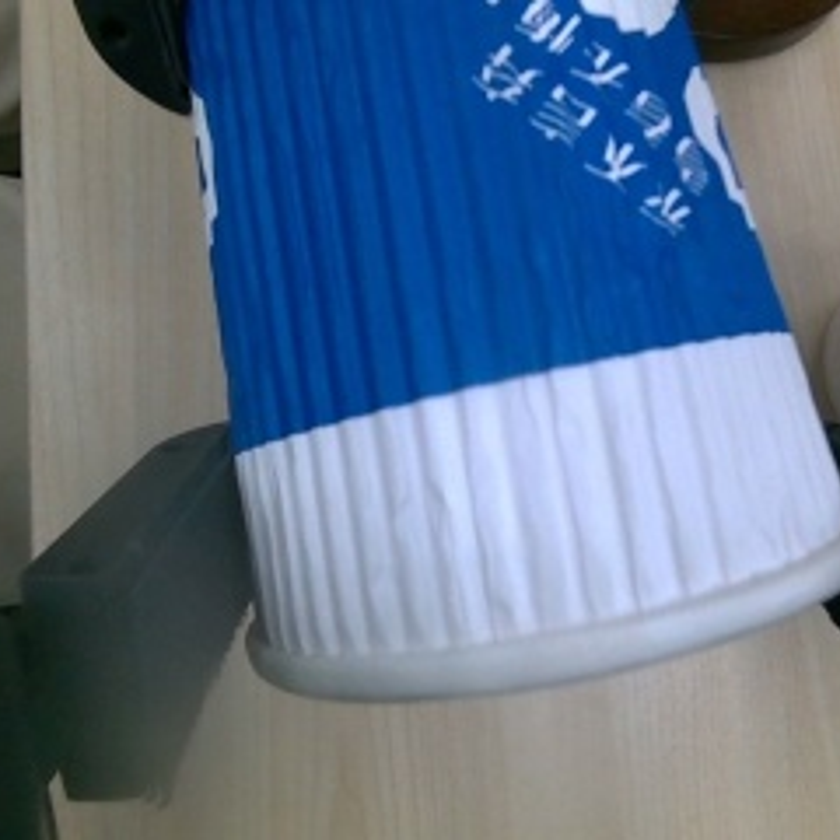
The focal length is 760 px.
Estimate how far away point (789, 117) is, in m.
0.22
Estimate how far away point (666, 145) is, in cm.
6.2
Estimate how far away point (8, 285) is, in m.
0.27
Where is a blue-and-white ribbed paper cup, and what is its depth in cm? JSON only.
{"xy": [540, 488], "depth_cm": 5.7}
